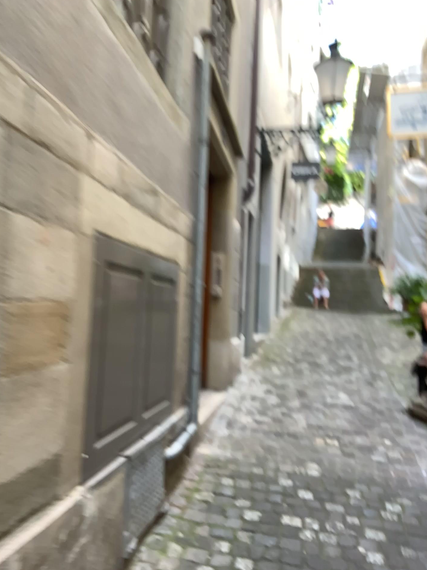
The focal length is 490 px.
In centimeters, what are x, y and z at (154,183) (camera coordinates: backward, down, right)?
(-241, -50, -29)

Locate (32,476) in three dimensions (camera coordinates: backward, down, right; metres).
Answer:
(-1.36, 0.53, -0.50)

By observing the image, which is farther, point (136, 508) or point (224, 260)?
point (224, 260)

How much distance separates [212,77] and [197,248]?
52.9 inches

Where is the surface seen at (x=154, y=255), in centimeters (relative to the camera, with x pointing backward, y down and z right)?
(-241, -15, -29)

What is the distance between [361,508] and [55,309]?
2.05 m

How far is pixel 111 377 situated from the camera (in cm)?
191

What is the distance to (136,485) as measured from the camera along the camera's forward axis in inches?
83.3

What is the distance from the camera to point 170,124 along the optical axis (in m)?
2.69

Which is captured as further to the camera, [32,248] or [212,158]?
[212,158]

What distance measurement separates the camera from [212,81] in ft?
12.1

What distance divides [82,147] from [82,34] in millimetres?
372

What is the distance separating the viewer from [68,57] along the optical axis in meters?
1.52

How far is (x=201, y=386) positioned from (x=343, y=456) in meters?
1.69

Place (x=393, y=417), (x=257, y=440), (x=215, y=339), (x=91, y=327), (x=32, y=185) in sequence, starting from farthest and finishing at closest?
(x=215, y=339) > (x=393, y=417) > (x=257, y=440) > (x=91, y=327) > (x=32, y=185)

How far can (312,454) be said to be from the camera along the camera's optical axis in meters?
3.27

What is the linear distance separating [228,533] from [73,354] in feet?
4.23

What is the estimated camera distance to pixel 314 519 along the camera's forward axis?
8.08 ft

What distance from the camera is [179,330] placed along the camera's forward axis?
2.90m

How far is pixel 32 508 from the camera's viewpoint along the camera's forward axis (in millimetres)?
1363

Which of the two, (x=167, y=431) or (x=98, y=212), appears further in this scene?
(x=167, y=431)

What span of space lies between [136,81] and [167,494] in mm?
2093

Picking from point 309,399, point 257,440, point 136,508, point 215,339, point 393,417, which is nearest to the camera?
point 136,508
